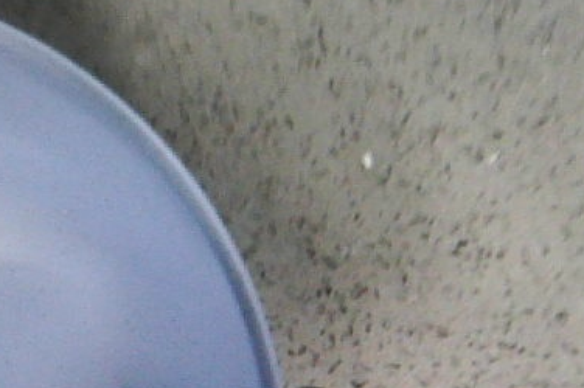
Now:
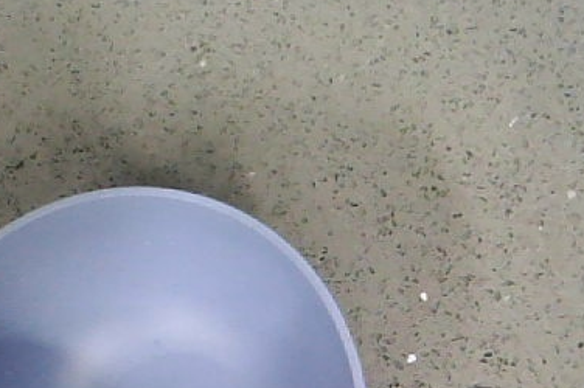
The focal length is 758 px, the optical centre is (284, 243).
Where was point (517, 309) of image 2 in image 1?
[510, 183]
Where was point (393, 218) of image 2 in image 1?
[320, 45]
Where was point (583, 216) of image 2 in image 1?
out of view
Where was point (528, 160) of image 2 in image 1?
out of view
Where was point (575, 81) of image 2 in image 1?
out of view
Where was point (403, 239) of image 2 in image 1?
[335, 80]
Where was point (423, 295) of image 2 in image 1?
[367, 167]
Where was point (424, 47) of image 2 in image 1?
out of view
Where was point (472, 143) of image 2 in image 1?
out of view
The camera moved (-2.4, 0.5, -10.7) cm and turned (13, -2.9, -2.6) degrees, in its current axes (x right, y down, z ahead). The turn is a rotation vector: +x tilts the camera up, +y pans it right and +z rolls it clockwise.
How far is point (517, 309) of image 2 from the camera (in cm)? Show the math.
In image 1: (510, 183)
Lens distortion: small
Without the rotation = (510, 183) rotated by (-13, 2.9, 2.6) degrees = (554, 368)
Parallax in y = 368 - 309 = 59 px
Pixels from centre = 368 - 243 = 125 px
Depth = (focal length × move down - pixels from centre × move ahead) / parallax = (758 × 0.5 - 125 × (-10.7)) / 59 = (379 - (-1337.5)) / 59 = 1716.5 / 59 = 29.1 cm
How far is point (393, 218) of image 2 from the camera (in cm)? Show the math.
In image 1: (320, 45)
Lens distortion: small
Without the rotation = (320, 45) rotated by (-13, 2.9, 2.6) degrees = (362, 223)
Parallax in x = 362 - 393 = -31 px
Pixels from centre = 362 - 284 = 78 px
Depth = (focal length × move right - pixels from centre × move ahead) / parallax = (758 × (-2.4) - 78 × (-10.7)) / (-31) = (-1819.2 - (-834.6)) / (-31) = -984.6 / (-31) = 31.8 cm
